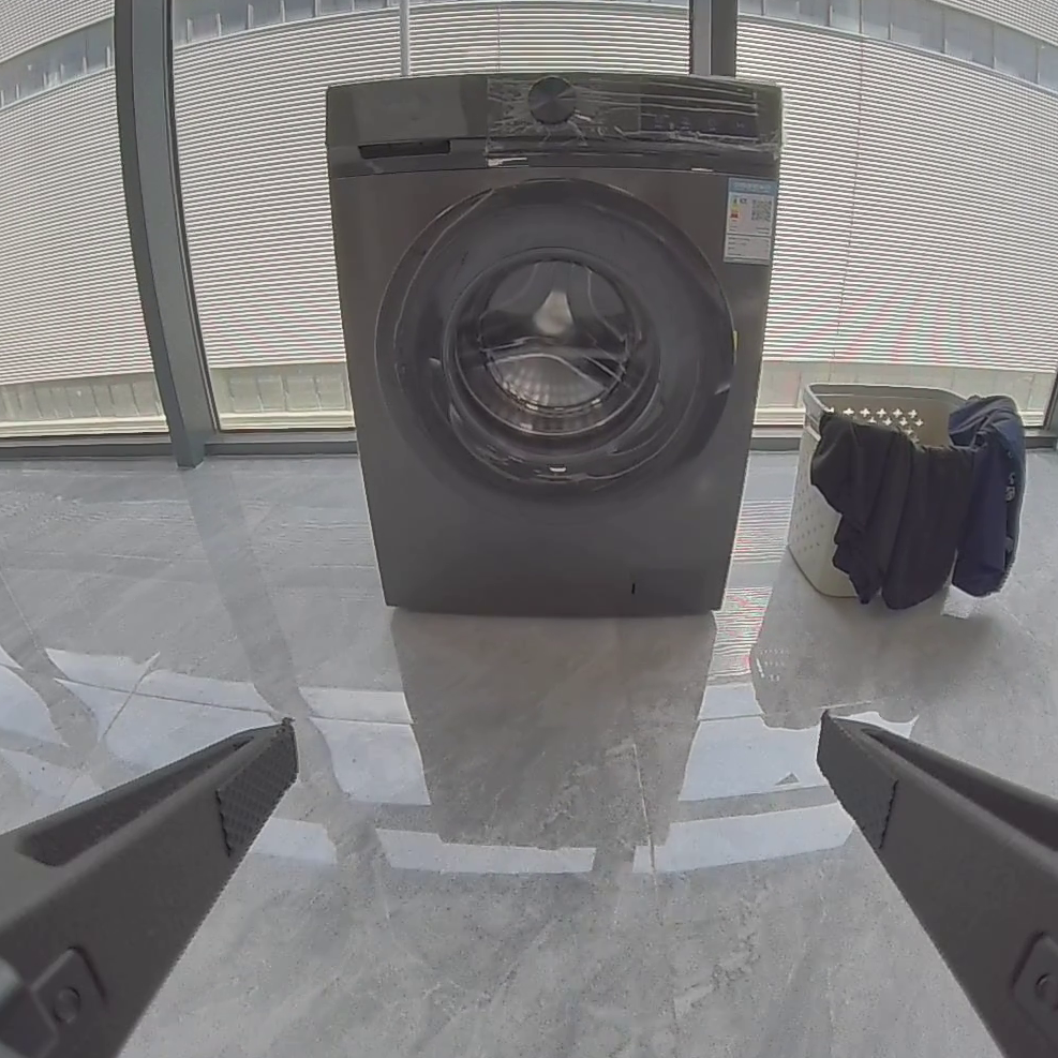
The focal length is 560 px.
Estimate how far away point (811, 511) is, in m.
0.998
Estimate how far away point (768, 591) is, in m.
1.014
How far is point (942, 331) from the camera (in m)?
1.544
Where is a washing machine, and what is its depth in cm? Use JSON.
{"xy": [556, 248], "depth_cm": 68.1}
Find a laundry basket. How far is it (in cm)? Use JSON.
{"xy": [921, 414], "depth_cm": 105.8}
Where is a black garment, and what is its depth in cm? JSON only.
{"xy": [899, 494], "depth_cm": 81.8}
